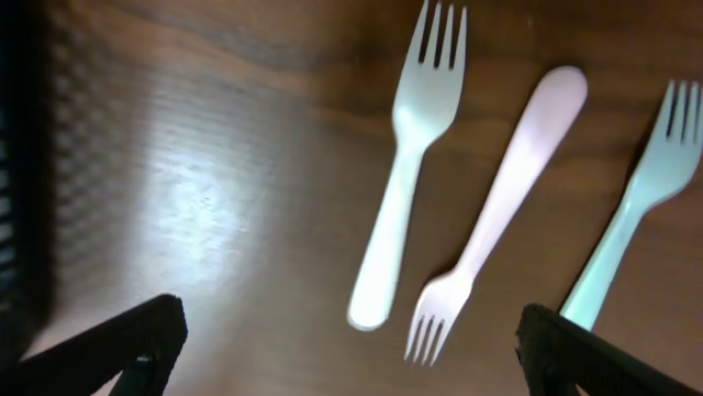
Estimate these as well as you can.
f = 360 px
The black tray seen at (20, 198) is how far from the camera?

158mm.

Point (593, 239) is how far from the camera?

183mm.

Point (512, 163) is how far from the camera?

157mm.

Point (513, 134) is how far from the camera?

158mm.

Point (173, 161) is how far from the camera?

161mm.

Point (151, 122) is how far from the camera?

153mm.

